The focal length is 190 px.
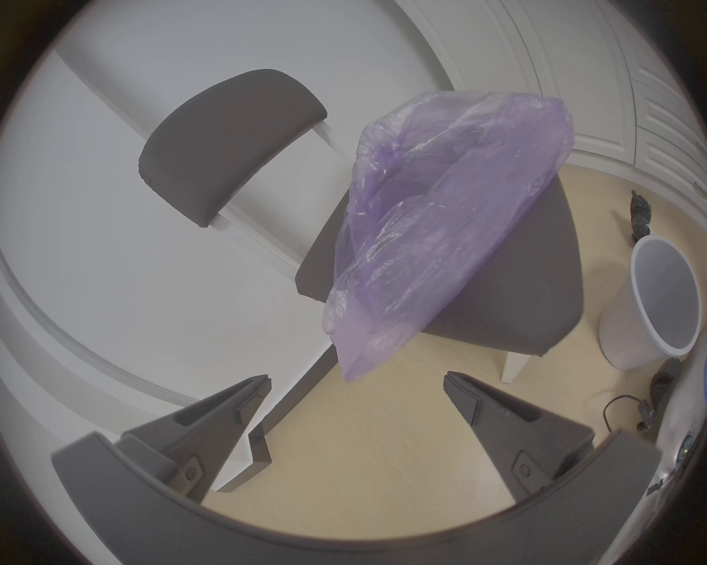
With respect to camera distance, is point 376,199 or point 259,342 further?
point 259,342

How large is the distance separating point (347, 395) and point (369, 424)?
13.7 centimetres

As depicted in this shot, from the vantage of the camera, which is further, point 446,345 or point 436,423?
point 446,345

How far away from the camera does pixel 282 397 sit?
0.674m

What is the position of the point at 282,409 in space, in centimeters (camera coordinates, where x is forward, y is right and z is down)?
(69.8, -29.7, 53.7)

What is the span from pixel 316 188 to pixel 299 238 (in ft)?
0.696

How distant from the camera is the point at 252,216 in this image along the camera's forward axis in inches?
24.76

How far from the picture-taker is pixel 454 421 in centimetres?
38.9

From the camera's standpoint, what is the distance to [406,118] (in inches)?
8.61

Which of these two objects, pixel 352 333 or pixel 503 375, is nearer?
pixel 352 333

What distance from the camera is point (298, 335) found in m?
0.593

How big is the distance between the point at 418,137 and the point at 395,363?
598 millimetres

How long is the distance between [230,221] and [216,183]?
6.7cm

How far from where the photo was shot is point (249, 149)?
0.856ft

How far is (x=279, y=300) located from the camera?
0.520 meters

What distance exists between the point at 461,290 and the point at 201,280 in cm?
53.6

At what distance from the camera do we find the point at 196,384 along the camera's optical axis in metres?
0.477

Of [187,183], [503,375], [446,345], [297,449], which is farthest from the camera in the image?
[297,449]

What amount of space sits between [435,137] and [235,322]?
0.614m

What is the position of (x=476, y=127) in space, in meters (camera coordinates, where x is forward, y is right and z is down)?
(0.177, 0.164, -0.207)

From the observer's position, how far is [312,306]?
0.577 meters

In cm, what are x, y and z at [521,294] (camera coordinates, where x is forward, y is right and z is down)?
(10.6, 11.8, 0.8)

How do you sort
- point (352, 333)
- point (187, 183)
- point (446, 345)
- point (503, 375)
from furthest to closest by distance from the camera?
1. point (446, 345)
2. point (503, 375)
3. point (187, 183)
4. point (352, 333)
